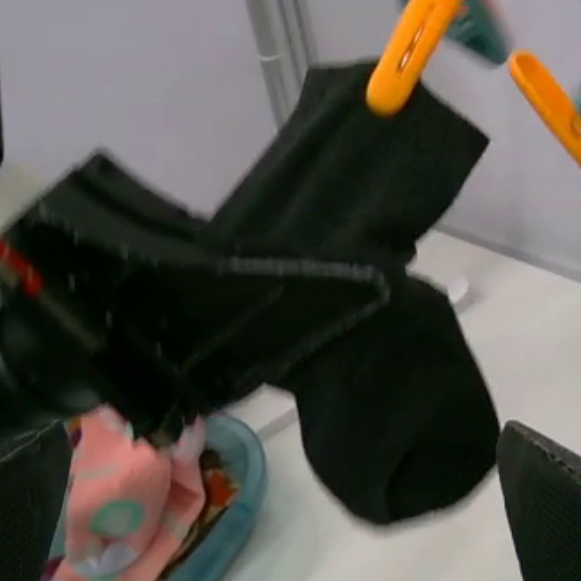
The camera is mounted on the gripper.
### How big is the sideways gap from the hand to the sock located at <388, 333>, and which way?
3.5 centimeters right

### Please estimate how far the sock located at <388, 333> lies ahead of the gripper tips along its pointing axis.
7.8 centimeters

